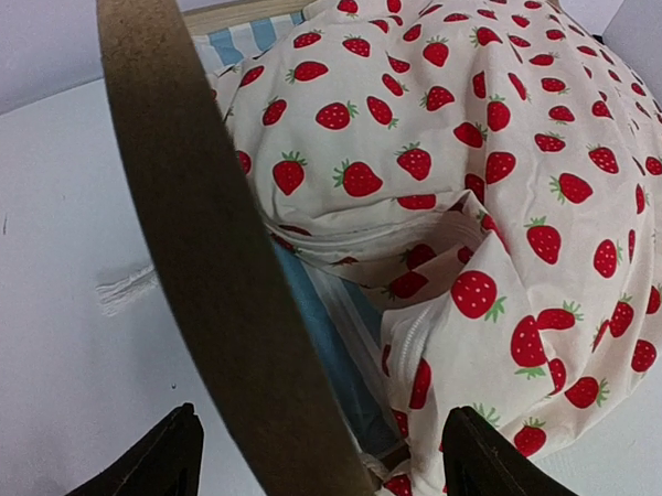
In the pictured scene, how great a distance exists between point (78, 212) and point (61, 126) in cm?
14.2

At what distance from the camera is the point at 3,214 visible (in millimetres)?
306

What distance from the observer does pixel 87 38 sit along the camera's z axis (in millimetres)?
340

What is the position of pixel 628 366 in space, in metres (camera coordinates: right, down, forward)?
(0.148, 0.060, 0.140)

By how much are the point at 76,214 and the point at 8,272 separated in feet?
0.329

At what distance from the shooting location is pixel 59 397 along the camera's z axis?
244 millimetres

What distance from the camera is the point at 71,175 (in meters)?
0.328

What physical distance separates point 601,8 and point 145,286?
82.9cm

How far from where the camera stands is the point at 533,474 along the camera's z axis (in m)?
0.059

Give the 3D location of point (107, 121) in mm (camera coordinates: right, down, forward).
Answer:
(-254, -143, 358)

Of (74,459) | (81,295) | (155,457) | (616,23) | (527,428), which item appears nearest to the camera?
(155,457)

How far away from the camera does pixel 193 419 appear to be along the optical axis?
0.320 feet

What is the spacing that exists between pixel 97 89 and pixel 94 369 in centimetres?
33.7

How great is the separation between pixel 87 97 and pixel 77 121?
0.133 ft

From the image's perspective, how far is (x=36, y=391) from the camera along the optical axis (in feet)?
0.795

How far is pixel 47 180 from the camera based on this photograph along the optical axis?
32.5 centimetres

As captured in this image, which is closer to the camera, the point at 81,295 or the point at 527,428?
the point at 527,428

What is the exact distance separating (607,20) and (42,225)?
0.950 m

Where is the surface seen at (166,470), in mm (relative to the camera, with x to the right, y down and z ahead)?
(-40, 55, 75)

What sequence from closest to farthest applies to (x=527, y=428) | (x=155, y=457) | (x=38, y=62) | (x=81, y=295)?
(x=155, y=457) < (x=527, y=428) < (x=81, y=295) < (x=38, y=62)

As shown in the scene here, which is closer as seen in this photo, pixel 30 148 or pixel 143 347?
pixel 143 347

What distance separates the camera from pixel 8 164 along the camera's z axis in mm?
331

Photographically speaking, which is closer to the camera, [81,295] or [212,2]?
[81,295]
